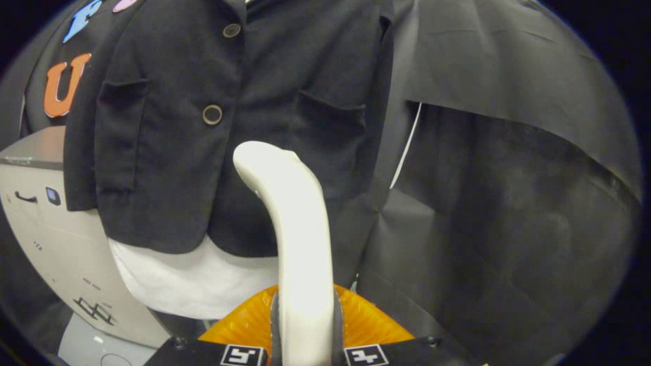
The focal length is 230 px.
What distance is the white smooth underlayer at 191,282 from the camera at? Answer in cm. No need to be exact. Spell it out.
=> Twenty-six centimetres.
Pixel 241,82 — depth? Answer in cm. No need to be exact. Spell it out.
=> Twenty-two centimetres.
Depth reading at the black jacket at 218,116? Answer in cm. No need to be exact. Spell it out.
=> Twenty-two centimetres.
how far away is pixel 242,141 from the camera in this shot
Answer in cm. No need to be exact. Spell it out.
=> Twenty-five centimetres.
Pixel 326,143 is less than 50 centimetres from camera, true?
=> Yes.
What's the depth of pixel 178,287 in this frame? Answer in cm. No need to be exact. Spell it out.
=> Twenty-five centimetres.
